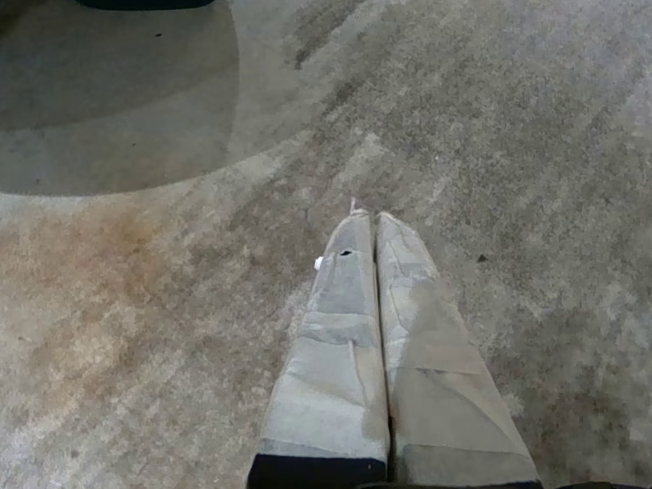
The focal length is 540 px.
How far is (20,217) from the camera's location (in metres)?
0.706

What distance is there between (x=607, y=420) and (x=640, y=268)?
0.217 meters

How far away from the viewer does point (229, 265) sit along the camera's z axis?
27.43 inches

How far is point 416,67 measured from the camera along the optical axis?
83.8 cm

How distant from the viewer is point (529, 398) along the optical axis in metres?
0.655

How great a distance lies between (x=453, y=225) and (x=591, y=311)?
0.213 m

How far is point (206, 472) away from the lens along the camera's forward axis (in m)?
0.598

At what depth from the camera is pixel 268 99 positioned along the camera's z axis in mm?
799

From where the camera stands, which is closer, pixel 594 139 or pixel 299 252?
pixel 299 252

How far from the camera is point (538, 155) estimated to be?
0.789m

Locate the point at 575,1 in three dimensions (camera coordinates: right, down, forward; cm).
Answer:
(42.5, -41.4, 91.5)

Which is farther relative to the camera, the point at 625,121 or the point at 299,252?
the point at 625,121

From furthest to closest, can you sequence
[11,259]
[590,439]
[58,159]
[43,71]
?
1. [43,71]
2. [58,159]
3. [11,259]
4. [590,439]

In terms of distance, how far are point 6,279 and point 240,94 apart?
408 millimetres

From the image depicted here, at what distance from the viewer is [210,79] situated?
2.651ft

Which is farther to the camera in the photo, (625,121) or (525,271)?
(625,121)

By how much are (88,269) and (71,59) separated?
1.140ft

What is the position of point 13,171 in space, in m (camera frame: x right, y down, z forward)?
(-0.433, -0.101, 0.731)

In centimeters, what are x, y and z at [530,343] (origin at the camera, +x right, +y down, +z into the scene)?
(26.3, 12.7, 68.2)

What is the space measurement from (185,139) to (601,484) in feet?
2.114

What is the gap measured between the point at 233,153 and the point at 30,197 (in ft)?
0.922

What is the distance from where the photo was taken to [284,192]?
741mm

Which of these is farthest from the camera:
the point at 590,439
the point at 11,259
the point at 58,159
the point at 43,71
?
the point at 43,71
